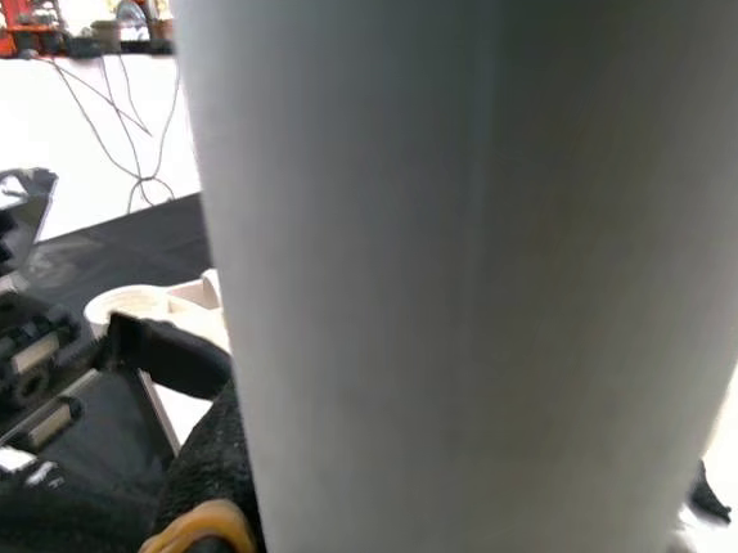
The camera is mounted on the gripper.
Q1. I want to know how far the surface at <287, 427> is from the surface at <652, 275>. Measure in metres. Round it. Just the number.
A1. 0.04

Q2. Along the viewing direction, how far away is the surface at <592, 362>, in metres? Round it. Just the number.
A2. 0.05

Q3. Given 0.034 metres, is the surface at <266, 364> nearer the camera than that?
A3. No

Q4. How far off is the surface at <586, 169> from whoever took this picture, in metres? Round it. Just the number.
A4. 0.04

Q5. Estimate the distance from the camera to the surface at <458, 208>. Measure in metres. Round it. Just the number.
A5. 0.05

